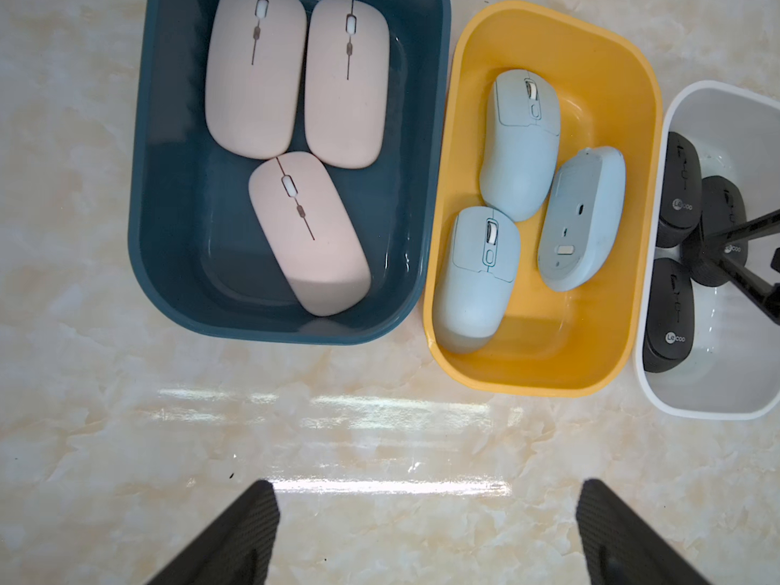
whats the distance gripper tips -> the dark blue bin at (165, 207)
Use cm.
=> 22.0
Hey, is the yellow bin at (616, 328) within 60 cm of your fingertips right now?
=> Yes.
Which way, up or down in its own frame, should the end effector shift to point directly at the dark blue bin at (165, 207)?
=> up
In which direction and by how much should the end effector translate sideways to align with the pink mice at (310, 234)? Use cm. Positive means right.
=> -8.3
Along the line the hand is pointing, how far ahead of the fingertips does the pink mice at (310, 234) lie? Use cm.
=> 17.7
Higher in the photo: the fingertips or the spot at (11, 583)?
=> The fingertips.
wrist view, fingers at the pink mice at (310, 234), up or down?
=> up
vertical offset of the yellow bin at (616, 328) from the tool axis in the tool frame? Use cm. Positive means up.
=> -5.7
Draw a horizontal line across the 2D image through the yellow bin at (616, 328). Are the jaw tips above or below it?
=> Below.
